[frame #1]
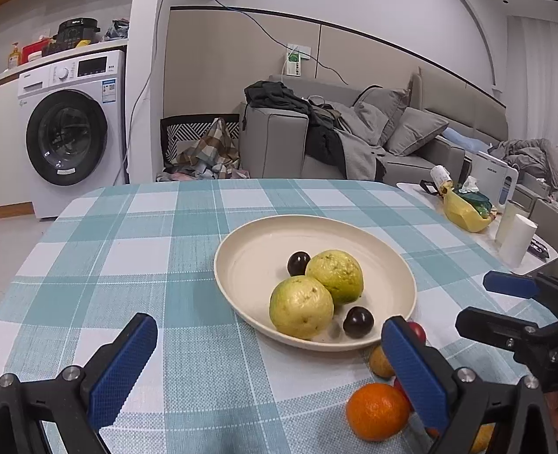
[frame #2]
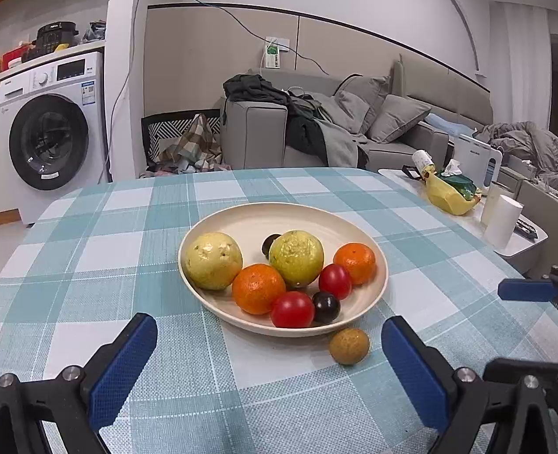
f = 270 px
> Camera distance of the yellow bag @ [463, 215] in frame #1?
73.7 centimeters
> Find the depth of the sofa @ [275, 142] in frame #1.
130.8 centimeters
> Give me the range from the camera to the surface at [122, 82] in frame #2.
106.2 centimeters
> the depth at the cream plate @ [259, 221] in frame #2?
38.1 centimeters
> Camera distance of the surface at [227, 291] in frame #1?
26.3 centimeters
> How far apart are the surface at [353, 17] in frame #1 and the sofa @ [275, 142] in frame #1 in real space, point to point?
150.2 centimeters
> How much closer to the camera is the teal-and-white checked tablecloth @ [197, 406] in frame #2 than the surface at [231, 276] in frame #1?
13.3 centimeters
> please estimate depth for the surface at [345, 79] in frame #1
189.6 centimeters
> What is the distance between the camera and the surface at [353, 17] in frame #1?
166.6 centimeters
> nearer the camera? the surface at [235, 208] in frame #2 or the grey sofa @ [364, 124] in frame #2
the surface at [235, 208] in frame #2
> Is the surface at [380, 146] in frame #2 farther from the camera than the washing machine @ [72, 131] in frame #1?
yes
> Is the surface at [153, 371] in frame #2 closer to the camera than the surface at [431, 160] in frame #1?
yes
